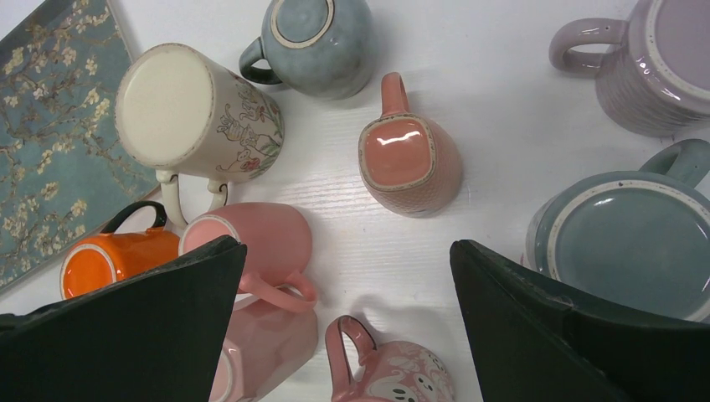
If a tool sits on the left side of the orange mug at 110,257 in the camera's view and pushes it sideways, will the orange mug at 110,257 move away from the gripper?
no

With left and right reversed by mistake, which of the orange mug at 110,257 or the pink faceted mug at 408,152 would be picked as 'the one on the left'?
the pink faceted mug

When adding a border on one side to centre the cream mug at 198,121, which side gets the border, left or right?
left

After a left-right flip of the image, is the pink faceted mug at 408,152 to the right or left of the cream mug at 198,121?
left

